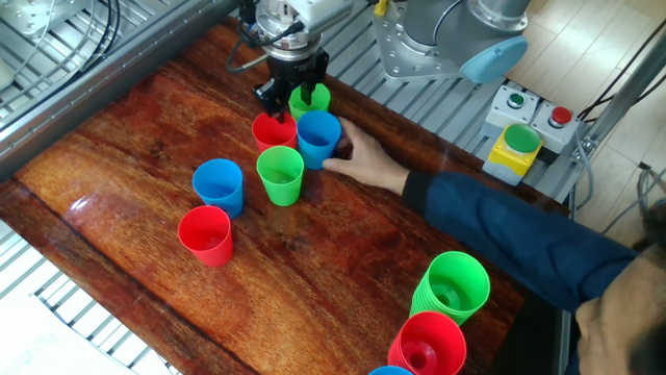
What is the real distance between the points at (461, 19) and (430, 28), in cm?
7.5
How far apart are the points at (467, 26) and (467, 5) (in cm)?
3.6
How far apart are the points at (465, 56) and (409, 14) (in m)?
0.171
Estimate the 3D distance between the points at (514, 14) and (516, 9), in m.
0.008
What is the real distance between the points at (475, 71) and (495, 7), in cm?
11.3
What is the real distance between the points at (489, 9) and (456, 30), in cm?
7.9
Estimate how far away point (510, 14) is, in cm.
80.3
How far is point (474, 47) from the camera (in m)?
0.857
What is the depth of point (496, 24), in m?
0.817
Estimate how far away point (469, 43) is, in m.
0.860
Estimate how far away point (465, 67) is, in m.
0.884
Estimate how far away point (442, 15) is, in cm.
89.8
